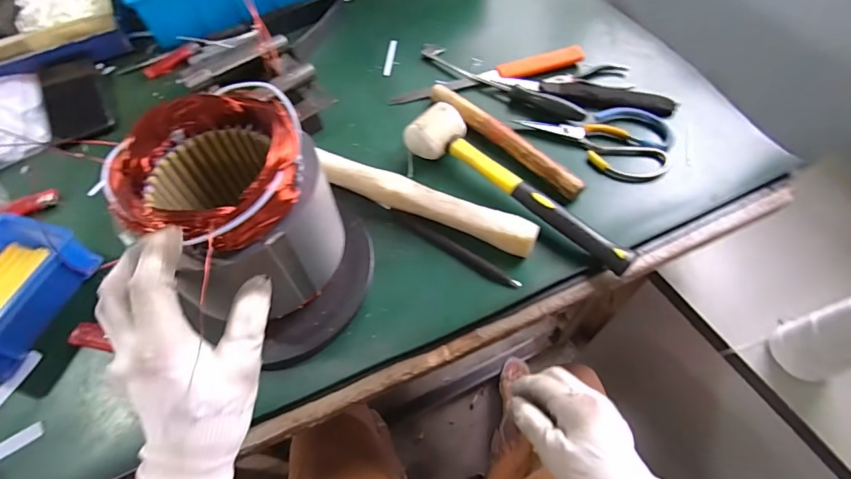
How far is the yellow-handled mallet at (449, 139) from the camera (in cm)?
47.4
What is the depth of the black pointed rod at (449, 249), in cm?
45.5
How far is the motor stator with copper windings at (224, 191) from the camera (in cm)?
37.5
